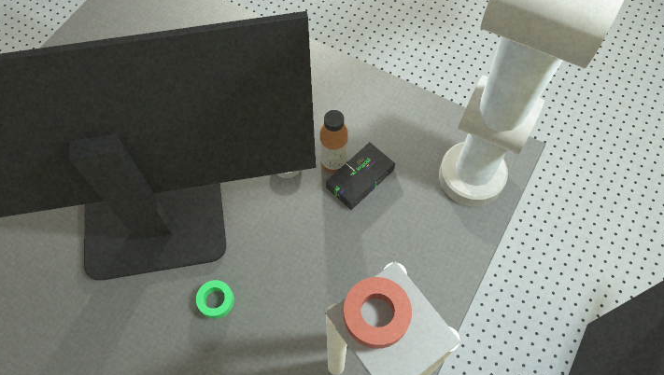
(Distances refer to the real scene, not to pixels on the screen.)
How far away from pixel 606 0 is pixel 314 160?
496 millimetres

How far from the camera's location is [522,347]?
60.79 inches

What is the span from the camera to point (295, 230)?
95.5 cm

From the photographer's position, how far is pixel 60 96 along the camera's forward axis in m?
0.629

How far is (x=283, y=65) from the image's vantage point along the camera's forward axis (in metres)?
0.649

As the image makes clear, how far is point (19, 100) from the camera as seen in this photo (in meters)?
0.623

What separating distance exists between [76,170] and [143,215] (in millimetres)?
126

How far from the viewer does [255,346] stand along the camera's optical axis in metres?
0.877

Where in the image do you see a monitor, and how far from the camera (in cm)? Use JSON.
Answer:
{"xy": [124, 134], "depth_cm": 71.5}

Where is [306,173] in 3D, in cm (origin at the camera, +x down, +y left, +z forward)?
(-2.3, 4.2, 99.8)

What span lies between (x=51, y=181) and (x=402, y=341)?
510 mm

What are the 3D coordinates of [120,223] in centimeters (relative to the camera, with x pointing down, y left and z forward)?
(5.7, 33.8, 94.9)

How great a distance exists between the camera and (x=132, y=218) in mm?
866

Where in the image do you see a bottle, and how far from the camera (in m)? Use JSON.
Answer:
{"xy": [333, 142], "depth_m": 0.906}

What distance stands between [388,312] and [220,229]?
434 millimetres

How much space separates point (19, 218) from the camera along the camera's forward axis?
0.963 m
